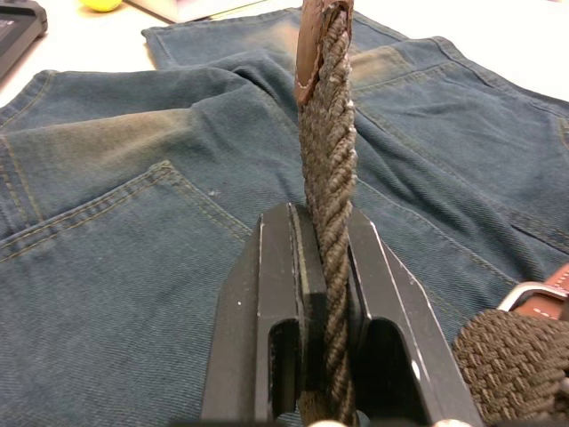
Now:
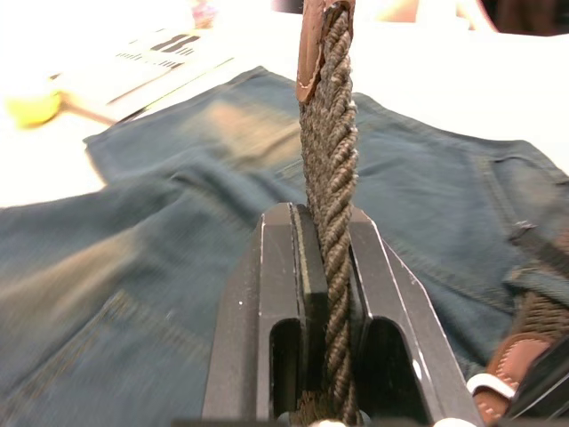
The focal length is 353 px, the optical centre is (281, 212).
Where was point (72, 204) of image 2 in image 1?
[128, 78]
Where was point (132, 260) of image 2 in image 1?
[184, 132]
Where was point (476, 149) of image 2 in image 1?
[557, 111]
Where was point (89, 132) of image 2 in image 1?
[150, 25]
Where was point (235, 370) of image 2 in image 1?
on the gripper
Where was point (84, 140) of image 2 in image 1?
[144, 32]
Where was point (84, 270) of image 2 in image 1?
[135, 132]
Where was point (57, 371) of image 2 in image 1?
[97, 213]
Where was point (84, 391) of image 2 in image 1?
[121, 238]
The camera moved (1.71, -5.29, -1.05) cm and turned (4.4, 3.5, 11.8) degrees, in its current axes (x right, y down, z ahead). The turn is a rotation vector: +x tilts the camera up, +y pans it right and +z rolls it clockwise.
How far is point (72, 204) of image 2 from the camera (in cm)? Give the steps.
Same point in image 1: (128, 78)
Lens distortion: small
With the camera's turn undone = (128, 78) rotated by (-4.4, -3.5, -11.8) degrees = (84, 141)
Disparity in y = 141 − 204 = -63 px
Pixels from centre = 141 − 212 = -71 px
Depth = (focal length × move down − pixels from centre × move ahead) / disparity = (353 × (-5.29) − (-71) × (-1.05)) / (-63) = (-1867.37 − 74.55) / (-63) = -1941.92 / (-63) = 30.8 cm
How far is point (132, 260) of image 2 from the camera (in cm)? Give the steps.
Same point in image 1: (184, 132)
Lens distortion: small
With the camera's turn undone = (184, 132) rotated by (-4.4, -3.5, -11.8) degrees = (150, 182)
Disparity in y = 182 − 260 = -78 px
Pixels from centre = 182 − 212 = -30 px
Depth = (focal length × move down − pixels from centre × move ahead) / disparity = (353 × (-5.29) − (-30) × (-1.05)) / (-78) = (-1867.37 − 31.5) / (-78) = -1898.87 / (-78) = 24.3 cm
